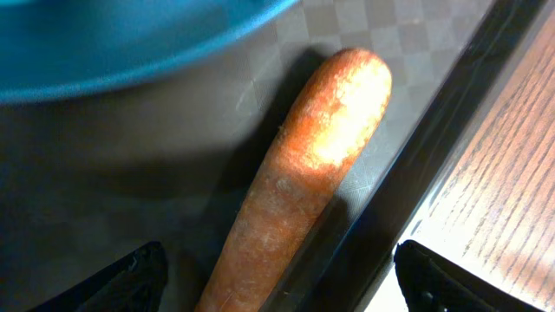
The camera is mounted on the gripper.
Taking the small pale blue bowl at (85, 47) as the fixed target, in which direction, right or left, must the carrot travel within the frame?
Left
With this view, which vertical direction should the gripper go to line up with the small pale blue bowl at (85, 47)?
Up
